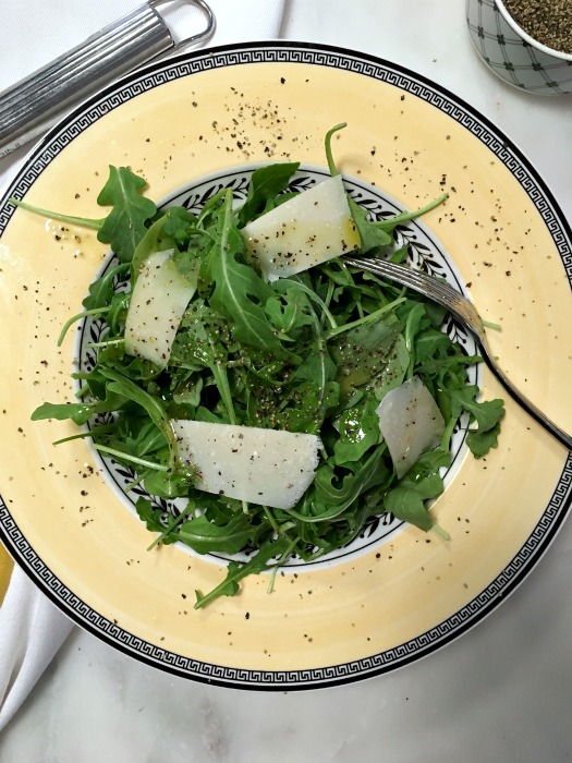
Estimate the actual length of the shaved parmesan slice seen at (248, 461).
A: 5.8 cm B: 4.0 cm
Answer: A
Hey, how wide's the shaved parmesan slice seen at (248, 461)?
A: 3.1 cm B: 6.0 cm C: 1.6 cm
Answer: A
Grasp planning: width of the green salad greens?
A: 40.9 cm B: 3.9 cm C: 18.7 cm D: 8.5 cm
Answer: C
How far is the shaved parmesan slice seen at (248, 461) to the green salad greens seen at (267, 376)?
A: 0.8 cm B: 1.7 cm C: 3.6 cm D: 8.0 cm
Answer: C
